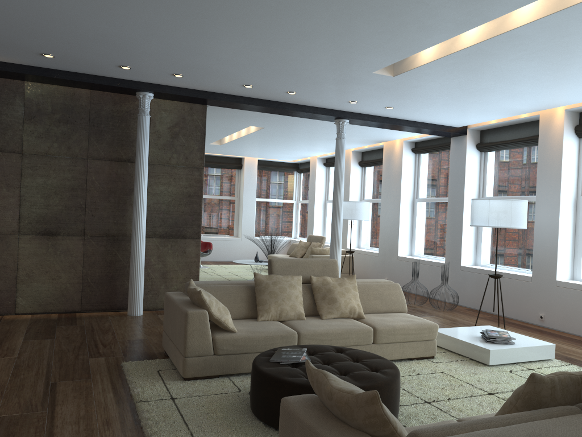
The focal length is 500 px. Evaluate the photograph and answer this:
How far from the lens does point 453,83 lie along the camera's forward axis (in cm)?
583

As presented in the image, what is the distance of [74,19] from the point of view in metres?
4.36

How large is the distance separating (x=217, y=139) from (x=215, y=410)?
8.28 meters

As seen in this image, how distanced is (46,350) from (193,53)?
10.6ft

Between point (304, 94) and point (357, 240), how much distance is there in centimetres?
609

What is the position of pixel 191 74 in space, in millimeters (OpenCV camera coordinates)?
(-1166, -1694, 5926)

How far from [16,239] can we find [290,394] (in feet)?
15.3

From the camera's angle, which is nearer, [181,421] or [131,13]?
[181,421]

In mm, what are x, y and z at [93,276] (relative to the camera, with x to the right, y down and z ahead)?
(-2591, 757, 6611)

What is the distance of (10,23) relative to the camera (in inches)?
178

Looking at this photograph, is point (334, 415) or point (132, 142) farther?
point (132, 142)

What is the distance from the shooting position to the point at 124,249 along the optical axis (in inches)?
266

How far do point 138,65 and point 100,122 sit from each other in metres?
1.29

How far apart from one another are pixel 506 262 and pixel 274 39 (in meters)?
5.52

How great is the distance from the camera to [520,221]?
6.39m

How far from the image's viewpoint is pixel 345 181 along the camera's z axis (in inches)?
482

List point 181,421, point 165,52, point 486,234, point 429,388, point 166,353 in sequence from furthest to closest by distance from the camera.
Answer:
point 486,234 > point 165,52 > point 166,353 > point 429,388 > point 181,421

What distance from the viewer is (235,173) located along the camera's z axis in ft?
48.5

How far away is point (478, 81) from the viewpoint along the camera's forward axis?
5.66 m

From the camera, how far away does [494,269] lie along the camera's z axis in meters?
8.01

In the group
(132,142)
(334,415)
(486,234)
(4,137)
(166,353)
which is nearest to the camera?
(334,415)

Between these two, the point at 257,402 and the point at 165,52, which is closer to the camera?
the point at 257,402

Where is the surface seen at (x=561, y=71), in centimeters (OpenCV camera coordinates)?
(279, -151, 519)
